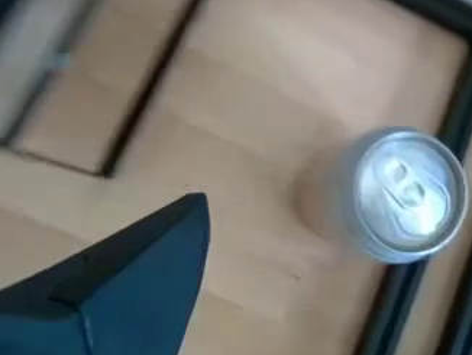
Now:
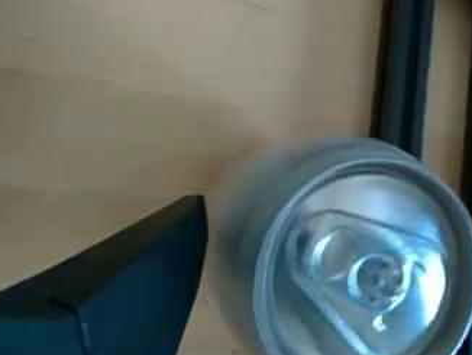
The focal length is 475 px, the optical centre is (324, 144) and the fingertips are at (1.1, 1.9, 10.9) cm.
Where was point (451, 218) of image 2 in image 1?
[456, 177]
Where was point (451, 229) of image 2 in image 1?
[455, 184]
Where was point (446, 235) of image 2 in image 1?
[452, 187]
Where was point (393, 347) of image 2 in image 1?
[412, 235]
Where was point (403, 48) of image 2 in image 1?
[460, 113]
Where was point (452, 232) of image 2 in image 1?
[455, 186]
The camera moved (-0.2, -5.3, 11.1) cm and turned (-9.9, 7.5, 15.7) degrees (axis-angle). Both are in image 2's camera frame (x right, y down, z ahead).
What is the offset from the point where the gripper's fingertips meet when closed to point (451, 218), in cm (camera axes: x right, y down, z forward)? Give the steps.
Same point in image 1: (456, 177)
Lens distortion: small
With the camera's turn undone = (456, 177) rotated by (9.9, -7.5, -15.7) degrees = (385, 68)
Disparity in y = 68 − 218 = -150 px
Pixels from centre = 68 − 144 = -76 px
Depth = (focal length × move down − pixels from centre × move ahead) / disparity = (475 × (-5.3) − (-76) × 11.1) / (-150) = (-2517.5 − (-843.6)) / (-150) = -1673.9 / (-150) = 11.2 cm
Right of the camera = (x − centre x) × depth / focal length = (451 − 324) × 11.2 / 475 = 3.0 cm
Down from the camera = (y − centre y) × depth / focal length = (218 − 144) × 11.2 / 475 = 1.7 cm
From the fingertips = (right, down, depth) − fingertips = (3.0, 1.7, 11.2) − (1.1, 1.9, 10.9) = (1.9, -0.2, 0.3) cm
Between the fingers? yes
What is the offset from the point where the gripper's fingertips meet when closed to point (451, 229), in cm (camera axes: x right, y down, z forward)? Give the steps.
Same point in image 1: (455, 184)
Lens distortion: small
With the camera's turn undone = (455, 184) rotated by (9.9, -7.5, -15.7) degrees = (386, 75)
Disparity in y = 75 − 229 = -154 px
Pixels from centre = 75 − 144 = -69 px
Depth = (focal length × move down − pixels from centre × move ahead) / disparity = (475 × (-5.3) − (-69) × 11.1) / (-154) = (-2517.5 − (-765.9)) / (-154) = -1751.6 / (-154) = 11.4 cm
Right of the camera = (x − centre x) × depth / focal length = (451 − 324) × 11.4 / 475 = 3.0 cm
Down from the camera = (y − centre y) × depth / focal length = (229 − 144) × 11.4 / 475 = 2.0 cm
From the fingertips = (right, down, depth) − fingertips = (3.0, 2.0, 11.4) − (1.1, 1.9, 10.9) = (1.9, 0.1, 0.5) cm
Between the fingers? yes
